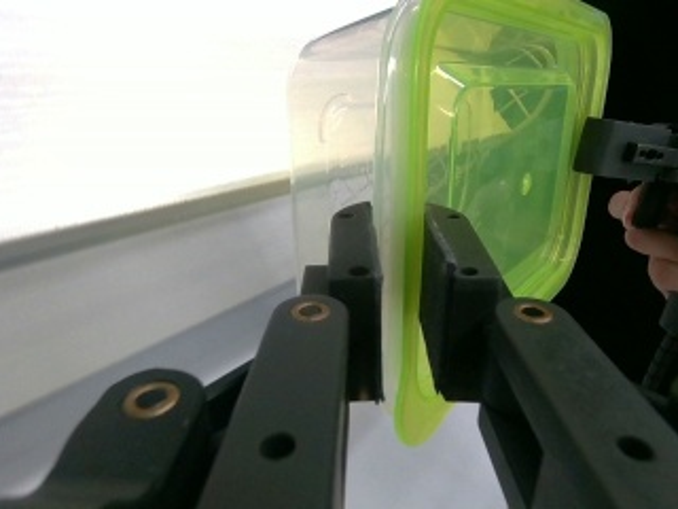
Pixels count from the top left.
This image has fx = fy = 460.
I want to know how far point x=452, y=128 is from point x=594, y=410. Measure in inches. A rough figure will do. 6 inches
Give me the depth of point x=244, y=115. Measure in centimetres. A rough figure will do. 41 centimetres
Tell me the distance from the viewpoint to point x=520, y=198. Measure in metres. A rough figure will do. 0.20 metres
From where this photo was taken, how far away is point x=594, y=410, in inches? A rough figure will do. 2 inches
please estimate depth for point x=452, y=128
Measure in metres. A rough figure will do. 0.18 metres
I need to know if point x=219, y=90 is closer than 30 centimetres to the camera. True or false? false
